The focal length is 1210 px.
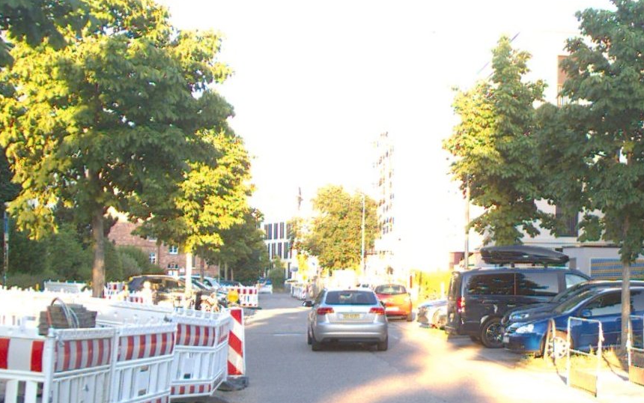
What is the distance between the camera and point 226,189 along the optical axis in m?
44.6

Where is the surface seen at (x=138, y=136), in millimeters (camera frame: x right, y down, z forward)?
(-3053, -1016, 20799)

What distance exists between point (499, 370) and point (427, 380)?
3.25 m

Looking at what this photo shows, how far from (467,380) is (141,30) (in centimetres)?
883

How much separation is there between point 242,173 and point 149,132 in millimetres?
25402

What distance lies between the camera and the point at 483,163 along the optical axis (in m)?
34.1

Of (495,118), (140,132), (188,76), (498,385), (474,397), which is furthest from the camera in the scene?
(495,118)

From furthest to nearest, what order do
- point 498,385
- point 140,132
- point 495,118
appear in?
point 495,118, point 140,132, point 498,385

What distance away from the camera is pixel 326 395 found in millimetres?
17309

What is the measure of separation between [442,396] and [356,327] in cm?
973

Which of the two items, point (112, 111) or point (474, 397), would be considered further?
point (112, 111)

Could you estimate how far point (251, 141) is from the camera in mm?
46776

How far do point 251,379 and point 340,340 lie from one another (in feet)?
23.1

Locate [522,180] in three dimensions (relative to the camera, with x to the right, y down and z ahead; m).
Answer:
(5.68, -0.59, 34.12)

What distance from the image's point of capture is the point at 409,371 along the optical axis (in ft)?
70.7

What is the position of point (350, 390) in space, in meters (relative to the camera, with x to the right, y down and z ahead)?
(0.42, 2.67, 17.83)

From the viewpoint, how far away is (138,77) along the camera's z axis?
2091cm

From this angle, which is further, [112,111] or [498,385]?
[112,111]

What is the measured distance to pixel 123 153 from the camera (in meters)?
21.0

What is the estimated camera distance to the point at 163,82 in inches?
833

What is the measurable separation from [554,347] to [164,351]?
12210 millimetres

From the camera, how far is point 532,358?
23.9m
